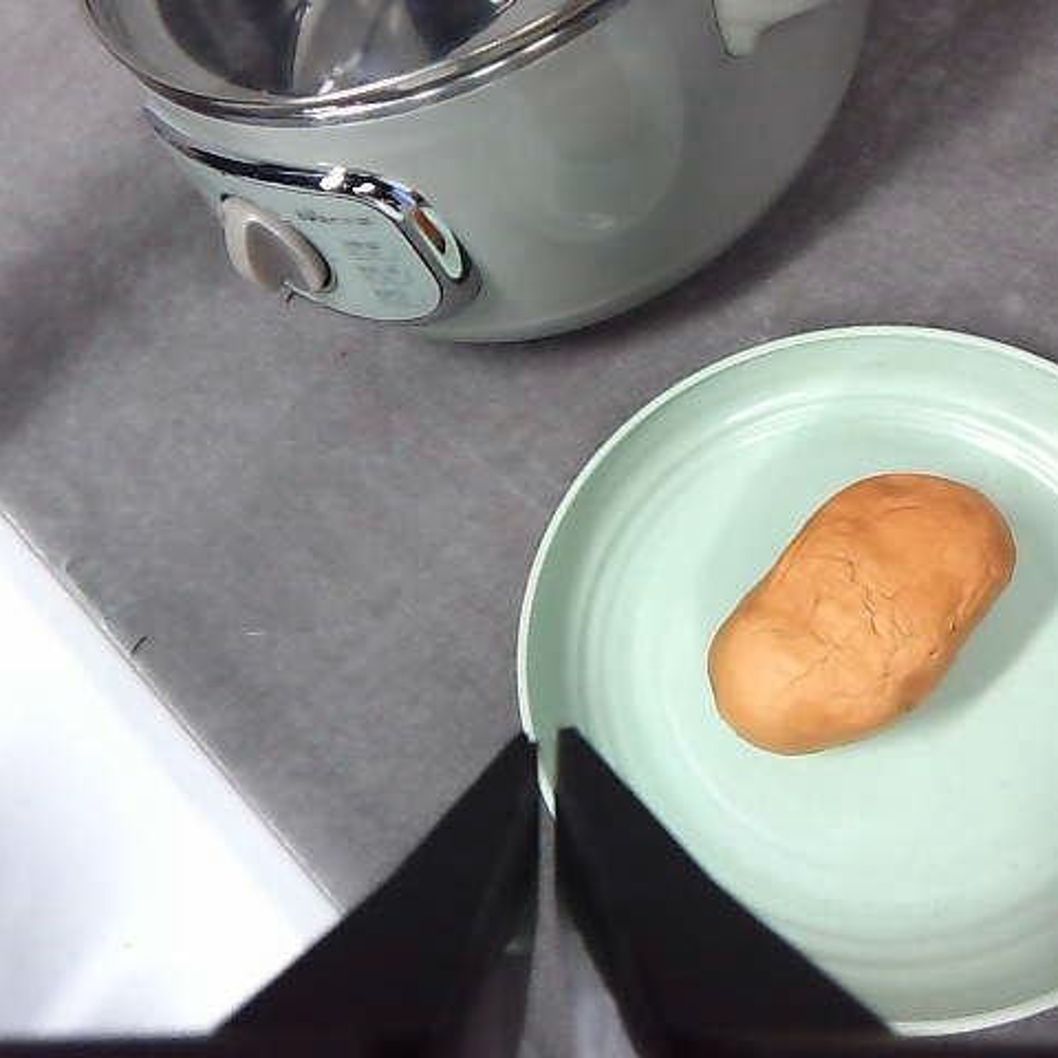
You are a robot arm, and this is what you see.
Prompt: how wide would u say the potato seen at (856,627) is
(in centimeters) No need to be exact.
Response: 5 centimeters.

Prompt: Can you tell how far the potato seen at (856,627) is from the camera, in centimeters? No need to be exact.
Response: 25 centimeters.

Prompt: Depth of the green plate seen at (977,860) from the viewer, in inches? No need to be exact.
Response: 11 inches.

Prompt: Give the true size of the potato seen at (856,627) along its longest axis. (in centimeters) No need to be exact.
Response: 9 centimeters.

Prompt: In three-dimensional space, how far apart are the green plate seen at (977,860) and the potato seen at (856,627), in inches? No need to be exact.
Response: 3 inches.

